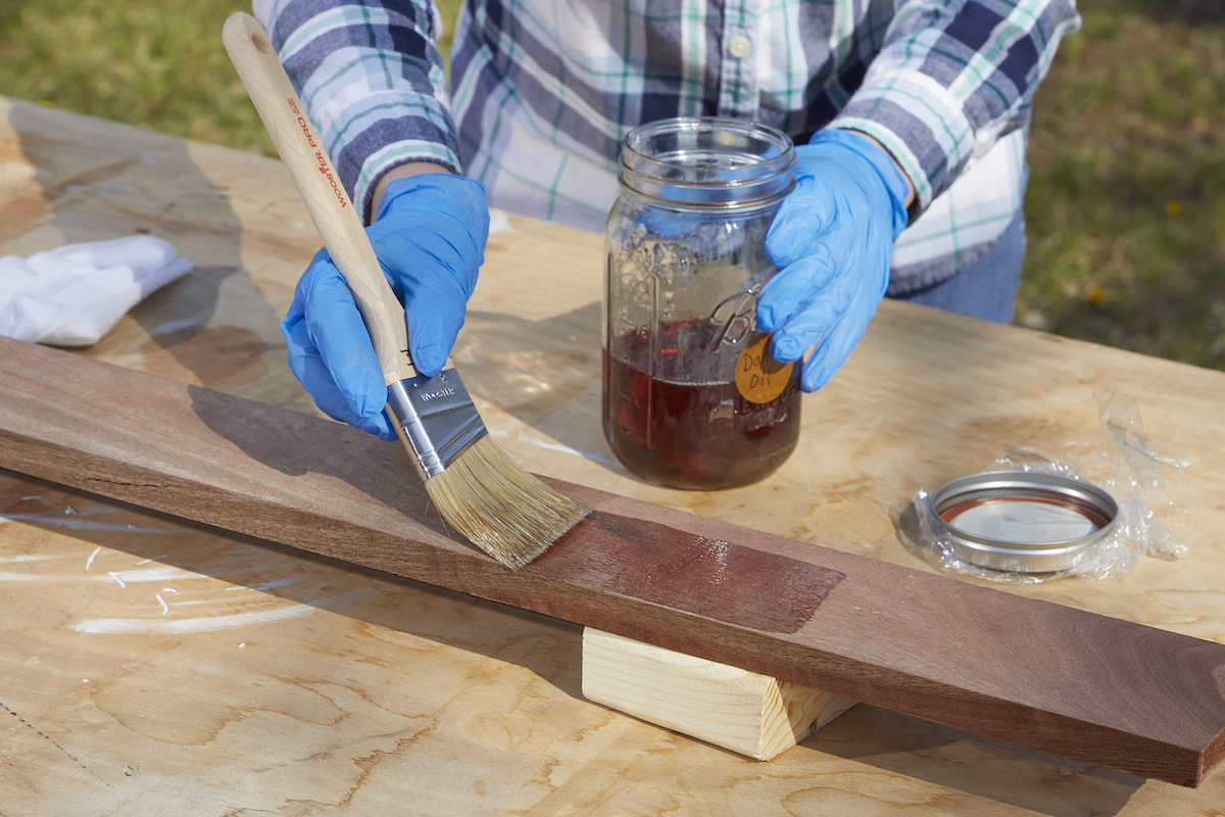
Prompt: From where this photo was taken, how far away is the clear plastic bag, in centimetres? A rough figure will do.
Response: 85

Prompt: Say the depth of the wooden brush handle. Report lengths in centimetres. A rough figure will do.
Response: 73

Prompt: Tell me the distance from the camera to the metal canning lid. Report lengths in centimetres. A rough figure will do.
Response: 82

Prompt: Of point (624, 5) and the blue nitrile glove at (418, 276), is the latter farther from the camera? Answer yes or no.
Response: no

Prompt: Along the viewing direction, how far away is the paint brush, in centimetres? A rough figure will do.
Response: 76

